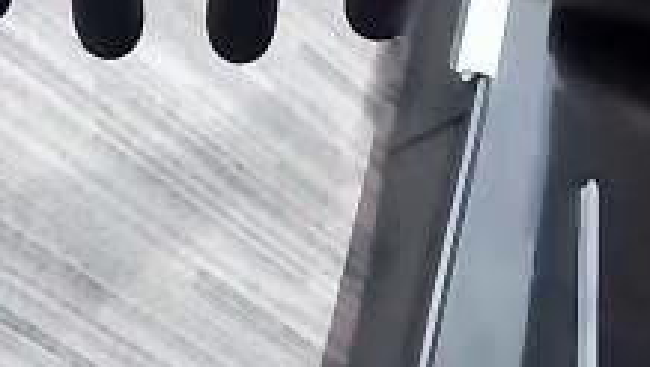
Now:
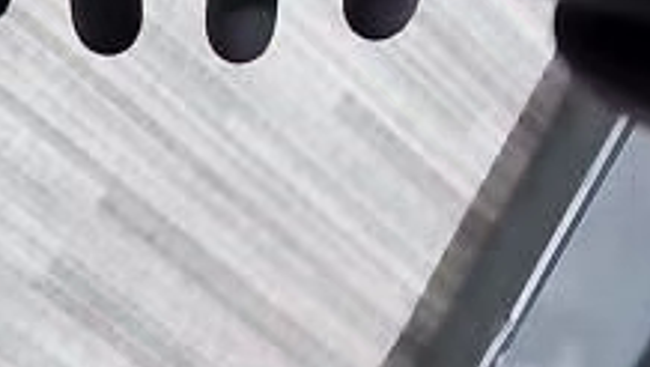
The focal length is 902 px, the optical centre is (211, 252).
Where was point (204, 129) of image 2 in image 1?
[80, 328]
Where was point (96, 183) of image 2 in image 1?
out of view
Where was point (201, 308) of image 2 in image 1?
out of view
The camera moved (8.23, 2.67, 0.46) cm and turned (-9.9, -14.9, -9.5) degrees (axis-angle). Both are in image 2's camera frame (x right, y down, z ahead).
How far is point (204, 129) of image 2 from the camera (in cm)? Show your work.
In image 1: (80, 328)
Lens distortion: small
With the camera's turn undone = (80, 328) rotated by (9.9, 14.9, 9.5) degrees = (318, 169)
Parallax in x = 318 − 204 = 114 px
Pixels from centre = 318 − 211 = 107 px
Depth = (focal length × move right − pixels from centre × move ahead) / parallax = (902 × 8.23 − 107 × 0.46) / 114 = (7423.46 − 49.22) / 114 = 7374.24 / 114 = 64.7 cm
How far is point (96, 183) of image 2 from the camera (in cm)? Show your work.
In image 1: out of view, so can't triangulate
Estimated depth ≈ 61.5 cm
